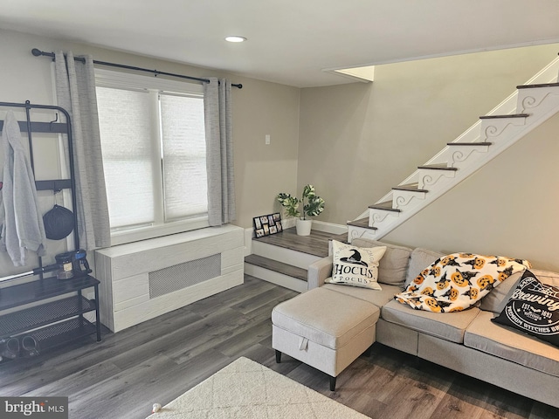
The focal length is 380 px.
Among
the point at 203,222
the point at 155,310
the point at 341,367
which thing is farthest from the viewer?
the point at 203,222

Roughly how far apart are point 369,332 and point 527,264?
128cm

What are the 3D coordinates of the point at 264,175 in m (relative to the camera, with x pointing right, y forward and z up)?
(-0.20, 4.97, 0.46)

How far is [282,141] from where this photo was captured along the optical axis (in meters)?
5.17

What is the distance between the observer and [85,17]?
2377 mm

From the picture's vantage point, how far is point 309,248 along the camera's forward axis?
4426 millimetres

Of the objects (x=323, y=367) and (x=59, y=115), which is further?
(x=59, y=115)

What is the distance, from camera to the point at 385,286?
3.20 meters

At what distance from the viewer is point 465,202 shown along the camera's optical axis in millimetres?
3143

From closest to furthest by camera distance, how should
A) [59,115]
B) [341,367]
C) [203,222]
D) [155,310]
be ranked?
[341,367] < [59,115] < [155,310] < [203,222]

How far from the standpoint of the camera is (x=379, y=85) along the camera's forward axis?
455 cm

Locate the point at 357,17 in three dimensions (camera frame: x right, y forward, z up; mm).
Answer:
(475, 2279, 1170)

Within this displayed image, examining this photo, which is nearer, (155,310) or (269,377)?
(269,377)

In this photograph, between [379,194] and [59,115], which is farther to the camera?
[379,194]

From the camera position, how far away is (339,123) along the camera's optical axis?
497 cm

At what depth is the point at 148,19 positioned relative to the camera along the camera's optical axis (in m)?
2.39

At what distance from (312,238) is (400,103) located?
6.44 ft

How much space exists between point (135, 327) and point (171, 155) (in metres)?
1.70

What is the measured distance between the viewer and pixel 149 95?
3592 mm

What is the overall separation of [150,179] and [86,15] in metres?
1.65

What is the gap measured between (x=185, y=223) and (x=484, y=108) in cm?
335

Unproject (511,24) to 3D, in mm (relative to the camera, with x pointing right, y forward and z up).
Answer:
(1481, 2395, 1185)

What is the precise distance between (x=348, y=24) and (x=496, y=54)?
7.15 ft
